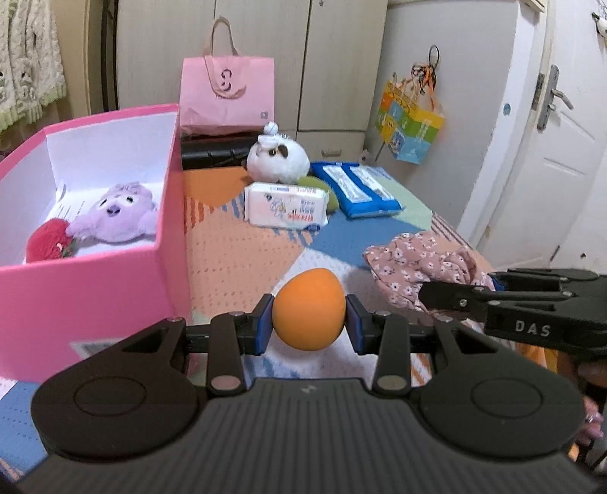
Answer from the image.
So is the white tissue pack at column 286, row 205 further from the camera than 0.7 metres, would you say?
no
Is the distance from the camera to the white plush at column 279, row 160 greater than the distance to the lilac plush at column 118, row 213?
yes
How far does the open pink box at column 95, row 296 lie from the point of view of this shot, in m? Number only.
0.09
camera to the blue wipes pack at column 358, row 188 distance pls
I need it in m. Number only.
0.36
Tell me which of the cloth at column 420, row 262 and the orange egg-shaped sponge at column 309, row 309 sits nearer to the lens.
orange egg-shaped sponge
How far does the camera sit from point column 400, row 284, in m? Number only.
0.19
